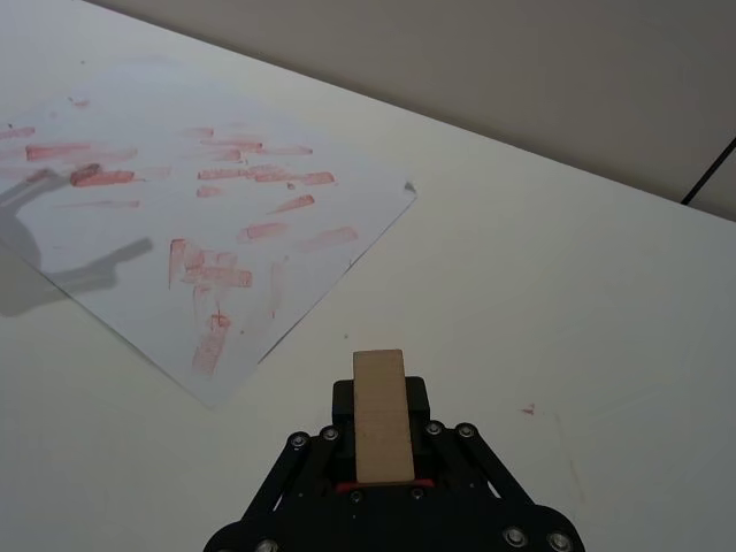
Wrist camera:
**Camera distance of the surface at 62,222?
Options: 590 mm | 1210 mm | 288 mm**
288 mm

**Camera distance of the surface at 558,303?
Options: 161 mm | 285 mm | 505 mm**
285 mm

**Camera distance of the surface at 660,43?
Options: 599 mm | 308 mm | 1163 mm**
308 mm

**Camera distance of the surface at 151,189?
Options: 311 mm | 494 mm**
311 mm

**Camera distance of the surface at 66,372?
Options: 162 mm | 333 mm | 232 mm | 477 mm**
232 mm

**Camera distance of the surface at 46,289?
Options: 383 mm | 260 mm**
260 mm

